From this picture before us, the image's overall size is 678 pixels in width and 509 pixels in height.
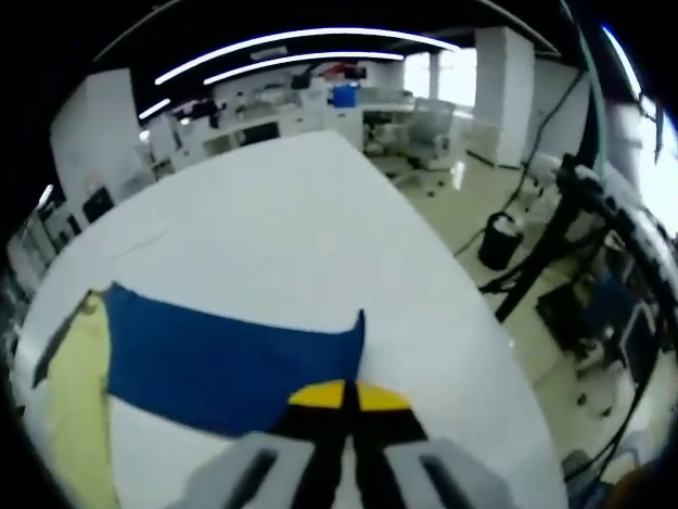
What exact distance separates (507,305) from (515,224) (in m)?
1.04

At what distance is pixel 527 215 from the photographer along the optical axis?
5.742 feet

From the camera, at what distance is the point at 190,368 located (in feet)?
0.50

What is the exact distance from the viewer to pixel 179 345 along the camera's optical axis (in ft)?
0.56

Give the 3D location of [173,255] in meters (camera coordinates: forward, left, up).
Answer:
(0.292, 0.263, 0.005)

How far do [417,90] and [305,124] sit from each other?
463.8 cm

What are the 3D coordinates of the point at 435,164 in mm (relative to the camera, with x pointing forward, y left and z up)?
(2460, -1160, 1128)

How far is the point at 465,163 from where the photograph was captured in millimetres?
2865

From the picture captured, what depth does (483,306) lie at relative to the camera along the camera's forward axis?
17.9 cm

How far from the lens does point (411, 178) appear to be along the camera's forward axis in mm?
2335

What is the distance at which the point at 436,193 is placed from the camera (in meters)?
2.04

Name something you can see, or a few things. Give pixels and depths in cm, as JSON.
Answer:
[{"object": "pale floor", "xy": [467, 202], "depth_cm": 191.5}, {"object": "black bin", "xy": [493, 241], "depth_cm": 111.5}]

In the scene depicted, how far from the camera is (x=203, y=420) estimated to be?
0.12 metres

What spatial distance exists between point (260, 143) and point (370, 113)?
7.801 feet

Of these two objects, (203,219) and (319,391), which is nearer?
(319,391)

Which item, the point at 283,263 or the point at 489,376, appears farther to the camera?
the point at 283,263

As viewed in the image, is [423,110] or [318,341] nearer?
[318,341]

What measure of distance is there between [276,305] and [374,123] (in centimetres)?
312.8
